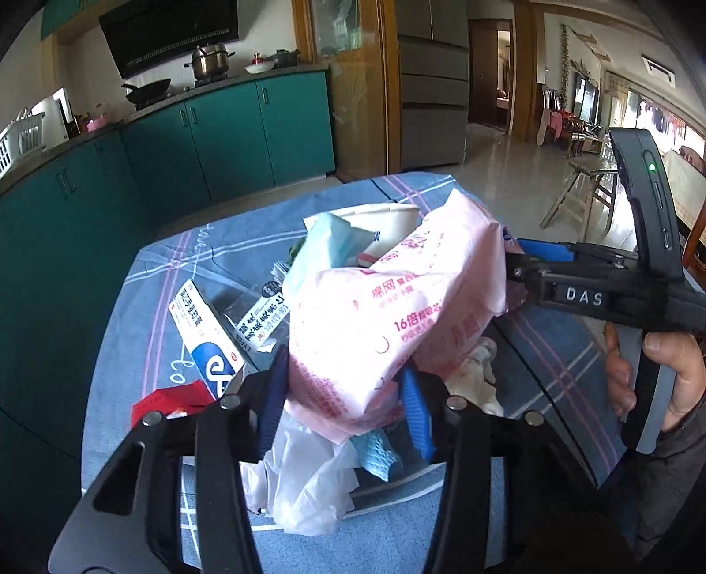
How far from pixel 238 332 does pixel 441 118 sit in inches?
79.07

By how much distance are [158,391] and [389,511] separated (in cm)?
18.4

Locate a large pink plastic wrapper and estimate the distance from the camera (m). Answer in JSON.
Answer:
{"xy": [375, 318], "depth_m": 0.098}

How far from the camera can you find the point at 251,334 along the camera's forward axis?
0.20 m

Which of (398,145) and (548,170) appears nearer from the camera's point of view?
(398,145)

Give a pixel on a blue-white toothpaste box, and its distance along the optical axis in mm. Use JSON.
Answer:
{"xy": [208, 336], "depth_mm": 198}

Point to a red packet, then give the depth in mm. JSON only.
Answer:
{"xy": [172, 402], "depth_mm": 157}

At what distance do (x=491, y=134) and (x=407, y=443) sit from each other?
416.2 centimetres

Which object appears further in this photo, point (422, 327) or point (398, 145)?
point (398, 145)

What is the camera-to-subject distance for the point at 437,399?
77 millimetres

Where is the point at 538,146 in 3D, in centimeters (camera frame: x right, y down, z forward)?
(285.4, -199.2, 278.3)

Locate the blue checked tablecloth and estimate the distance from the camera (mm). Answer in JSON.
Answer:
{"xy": [212, 247], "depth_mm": 351}

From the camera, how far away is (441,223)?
4.39 inches

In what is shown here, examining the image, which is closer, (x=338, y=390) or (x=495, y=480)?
(x=338, y=390)

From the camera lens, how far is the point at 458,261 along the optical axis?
0.10 m

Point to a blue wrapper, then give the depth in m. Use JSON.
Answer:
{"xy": [327, 252], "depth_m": 0.142}

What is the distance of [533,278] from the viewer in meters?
0.12

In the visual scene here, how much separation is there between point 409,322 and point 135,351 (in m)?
0.29

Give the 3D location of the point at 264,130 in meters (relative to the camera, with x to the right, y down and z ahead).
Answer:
(-0.465, -0.916, 1.390)

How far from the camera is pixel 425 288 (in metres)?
0.10

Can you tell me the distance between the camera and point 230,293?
281 mm

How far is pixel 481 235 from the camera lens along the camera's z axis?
9.9 centimetres
